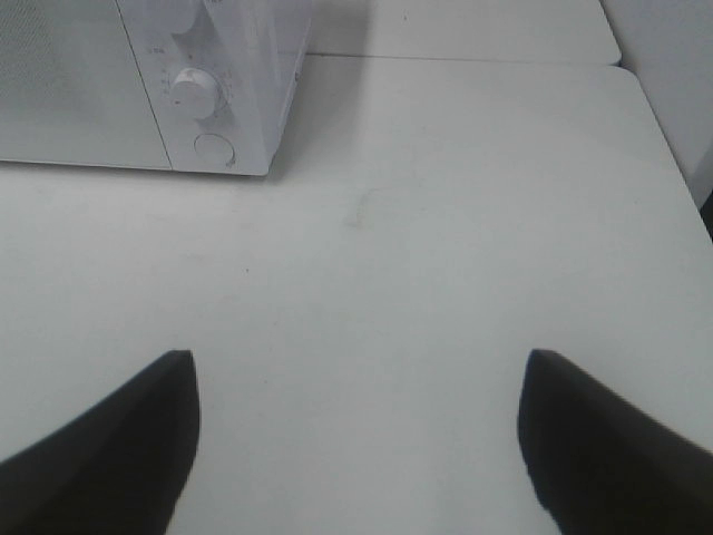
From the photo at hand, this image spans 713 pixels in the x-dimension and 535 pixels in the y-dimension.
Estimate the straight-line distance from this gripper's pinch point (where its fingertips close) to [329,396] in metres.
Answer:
0.28

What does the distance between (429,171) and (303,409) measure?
27.6 centimetres

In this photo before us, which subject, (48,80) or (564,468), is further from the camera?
(48,80)

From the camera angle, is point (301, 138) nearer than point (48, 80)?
No

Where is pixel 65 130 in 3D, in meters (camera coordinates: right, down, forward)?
(-0.263, -0.104, 0.507)

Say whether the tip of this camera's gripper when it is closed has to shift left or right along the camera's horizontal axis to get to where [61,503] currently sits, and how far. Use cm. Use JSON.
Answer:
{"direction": "left", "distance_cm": 3.5}

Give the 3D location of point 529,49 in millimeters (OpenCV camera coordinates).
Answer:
(220, -250, 711)

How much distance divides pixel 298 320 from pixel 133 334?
12.6 cm

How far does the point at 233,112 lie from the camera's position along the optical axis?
18.65 inches

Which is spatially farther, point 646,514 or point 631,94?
point 631,94

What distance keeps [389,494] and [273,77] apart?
1.197 ft

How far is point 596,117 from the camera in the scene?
61.5cm

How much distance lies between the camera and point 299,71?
0.64 meters

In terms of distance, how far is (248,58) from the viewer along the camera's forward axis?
0.43 m

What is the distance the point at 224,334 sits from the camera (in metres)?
0.43

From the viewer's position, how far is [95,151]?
52.3cm

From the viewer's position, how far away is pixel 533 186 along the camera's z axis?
541 mm

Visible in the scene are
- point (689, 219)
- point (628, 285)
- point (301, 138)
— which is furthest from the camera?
point (301, 138)

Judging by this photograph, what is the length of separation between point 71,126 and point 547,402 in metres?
0.51

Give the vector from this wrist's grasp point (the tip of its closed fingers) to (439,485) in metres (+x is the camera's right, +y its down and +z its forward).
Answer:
(0.052, 0.120, 0.234)

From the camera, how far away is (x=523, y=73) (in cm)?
67.7

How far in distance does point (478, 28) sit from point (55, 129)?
529 mm

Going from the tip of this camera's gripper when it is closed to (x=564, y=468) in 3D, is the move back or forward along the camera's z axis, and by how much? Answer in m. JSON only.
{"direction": "back", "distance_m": 0.020}

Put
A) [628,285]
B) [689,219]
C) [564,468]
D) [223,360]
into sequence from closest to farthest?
[564,468]
[223,360]
[628,285]
[689,219]

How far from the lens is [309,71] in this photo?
2.222ft

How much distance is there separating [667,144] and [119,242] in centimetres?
55.4

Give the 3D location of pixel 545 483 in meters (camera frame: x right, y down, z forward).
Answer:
(0.036, 0.046, 0.108)
